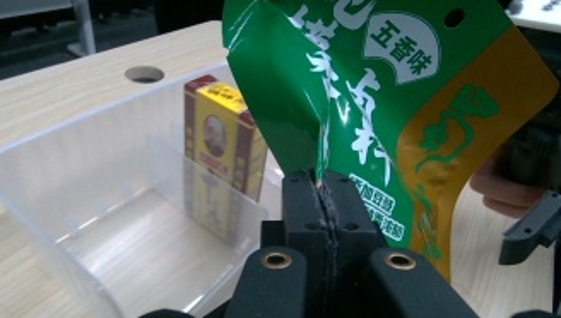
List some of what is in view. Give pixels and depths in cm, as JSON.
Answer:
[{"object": "bin", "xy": [48, 187], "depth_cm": 25.5}, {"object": "green foil", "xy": [380, 84], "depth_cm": 14.9}]

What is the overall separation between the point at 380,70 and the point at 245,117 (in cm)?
10.4

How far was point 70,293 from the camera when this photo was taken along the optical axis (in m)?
0.250

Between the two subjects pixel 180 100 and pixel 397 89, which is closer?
pixel 397 89

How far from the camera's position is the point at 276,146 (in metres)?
0.142

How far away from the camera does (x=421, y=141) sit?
153mm

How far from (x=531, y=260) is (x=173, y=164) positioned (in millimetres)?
350

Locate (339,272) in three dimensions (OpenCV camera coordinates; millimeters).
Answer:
(13, 24, 78)

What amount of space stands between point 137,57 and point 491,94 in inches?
19.62

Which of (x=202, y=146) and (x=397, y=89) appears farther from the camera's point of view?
(x=202, y=146)

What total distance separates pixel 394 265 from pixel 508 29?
0.297 ft

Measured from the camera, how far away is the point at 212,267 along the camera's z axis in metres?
0.285

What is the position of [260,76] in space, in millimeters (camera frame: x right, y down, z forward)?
(-7, -28, 130)

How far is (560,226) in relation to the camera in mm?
181

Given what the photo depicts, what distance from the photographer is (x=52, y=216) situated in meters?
0.266

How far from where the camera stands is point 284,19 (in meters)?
0.131

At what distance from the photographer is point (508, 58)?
0.120 m

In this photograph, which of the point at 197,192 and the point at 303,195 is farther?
the point at 197,192
